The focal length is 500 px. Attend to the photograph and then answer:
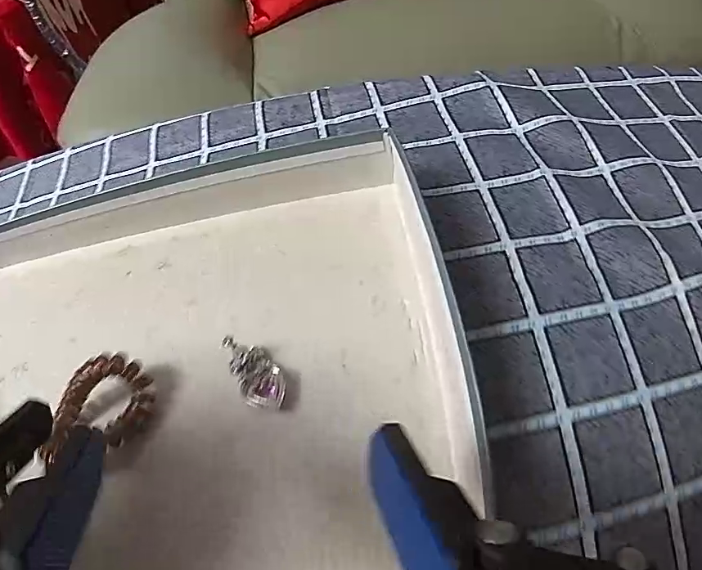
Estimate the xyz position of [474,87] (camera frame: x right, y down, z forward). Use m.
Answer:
(0.085, -0.126, 0.304)

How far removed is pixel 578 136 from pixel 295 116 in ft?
0.59

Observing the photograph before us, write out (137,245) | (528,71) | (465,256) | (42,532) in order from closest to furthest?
(42,532), (465,256), (137,245), (528,71)

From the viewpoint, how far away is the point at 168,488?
17.5cm

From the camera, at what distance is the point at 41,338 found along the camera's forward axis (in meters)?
0.23

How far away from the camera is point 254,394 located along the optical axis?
0.641 ft

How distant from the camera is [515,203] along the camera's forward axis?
247 millimetres

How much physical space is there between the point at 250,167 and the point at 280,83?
341mm

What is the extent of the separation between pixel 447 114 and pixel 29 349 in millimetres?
279

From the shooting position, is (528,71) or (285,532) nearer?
(285,532)

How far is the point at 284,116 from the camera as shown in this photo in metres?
0.32

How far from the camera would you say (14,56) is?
1.925ft

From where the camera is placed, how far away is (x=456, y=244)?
0.23 metres

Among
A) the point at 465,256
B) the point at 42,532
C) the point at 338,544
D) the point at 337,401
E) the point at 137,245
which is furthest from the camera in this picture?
the point at 137,245

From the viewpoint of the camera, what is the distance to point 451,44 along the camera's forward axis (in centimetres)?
53.5

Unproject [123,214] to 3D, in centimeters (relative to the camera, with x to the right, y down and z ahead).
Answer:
(-12.4, -4.0, 25.5)

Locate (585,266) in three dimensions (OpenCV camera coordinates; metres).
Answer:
(0.111, -0.010, 0.219)

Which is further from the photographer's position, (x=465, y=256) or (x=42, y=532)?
(x=465, y=256)

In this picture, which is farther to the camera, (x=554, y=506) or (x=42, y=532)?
(x=554, y=506)

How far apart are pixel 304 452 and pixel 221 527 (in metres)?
0.04

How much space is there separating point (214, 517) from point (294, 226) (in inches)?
5.74

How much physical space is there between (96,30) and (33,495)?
3.679 ft

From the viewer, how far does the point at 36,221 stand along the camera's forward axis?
0.25 metres
